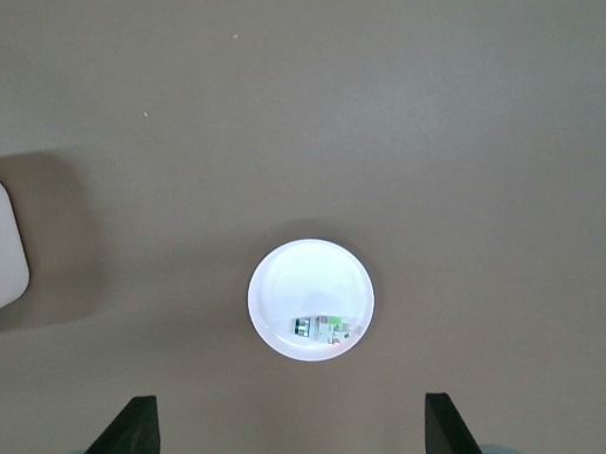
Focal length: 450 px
The spot at pixel (567,23) to the spot at pixel (165,213), how far (mm)? -> Roughly 623 mm.
which is deeper the spot at pixel (370,408) or the spot at pixel (567,23) -> My answer is the spot at pixel (370,408).
For the log: distance between the spot at pixel (605,34) and the spot at pixel (78,231) (mm)? -> Somewhere around 798 mm.
